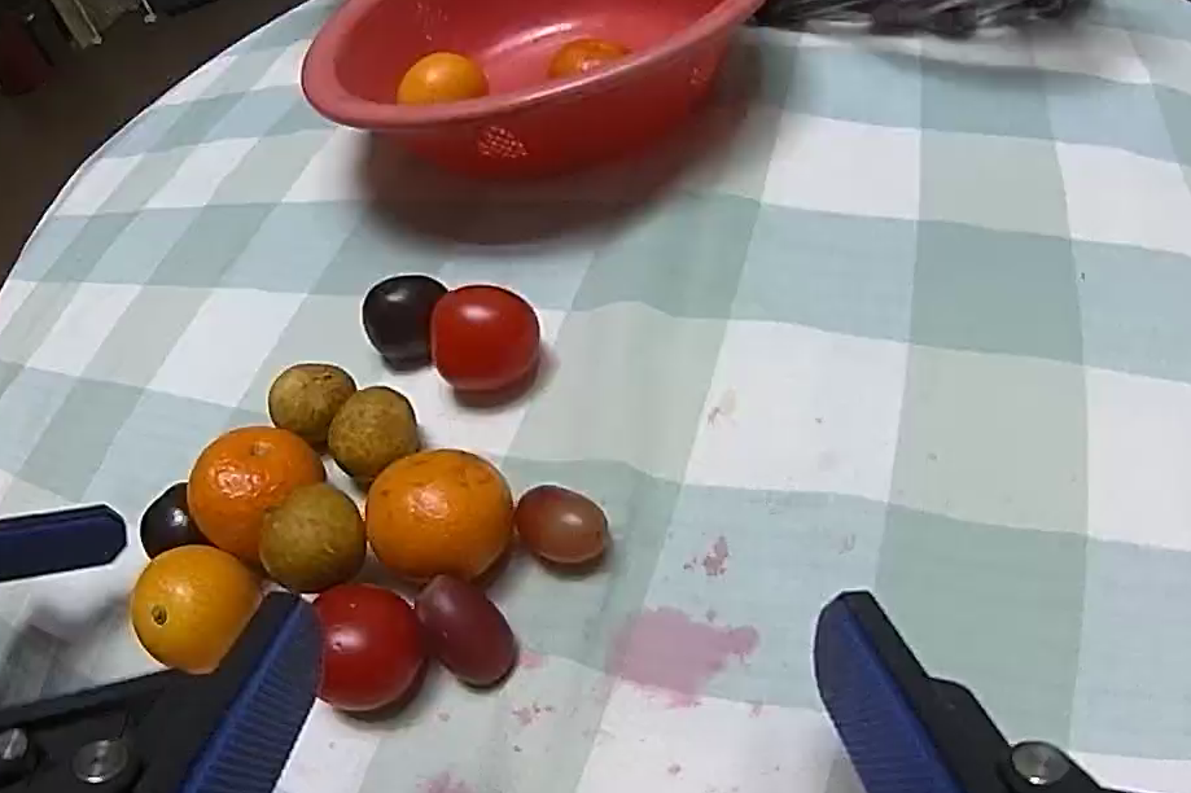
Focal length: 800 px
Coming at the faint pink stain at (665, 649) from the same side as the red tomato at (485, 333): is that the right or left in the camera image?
Left.

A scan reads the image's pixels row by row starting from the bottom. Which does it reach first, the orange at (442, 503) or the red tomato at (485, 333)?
The orange.

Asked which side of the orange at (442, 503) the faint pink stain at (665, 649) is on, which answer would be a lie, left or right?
Left.

